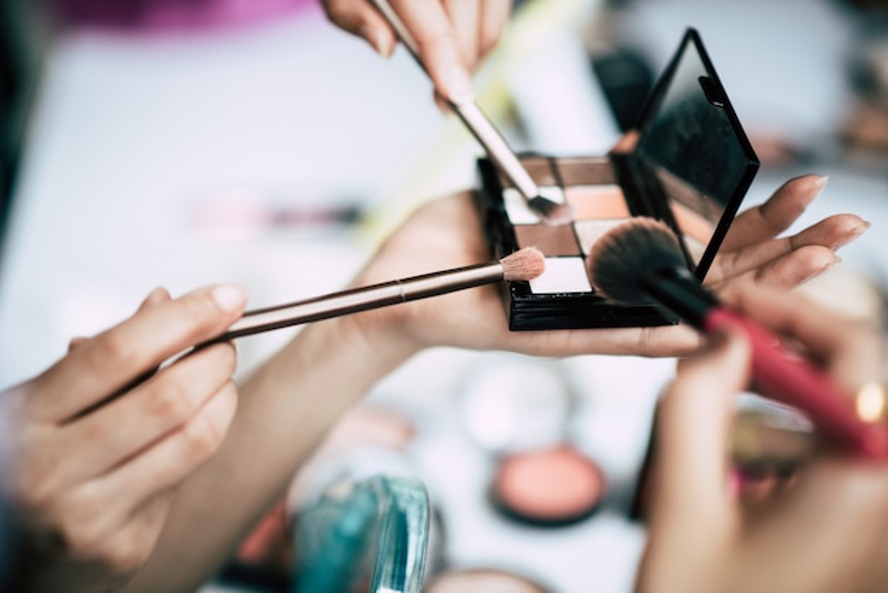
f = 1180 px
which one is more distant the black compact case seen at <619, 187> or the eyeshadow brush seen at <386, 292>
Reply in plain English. the black compact case
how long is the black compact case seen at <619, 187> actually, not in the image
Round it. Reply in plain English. I'd guess 0.11 m.
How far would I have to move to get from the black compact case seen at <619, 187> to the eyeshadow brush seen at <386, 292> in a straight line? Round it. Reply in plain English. The distance is about 0.11 m.
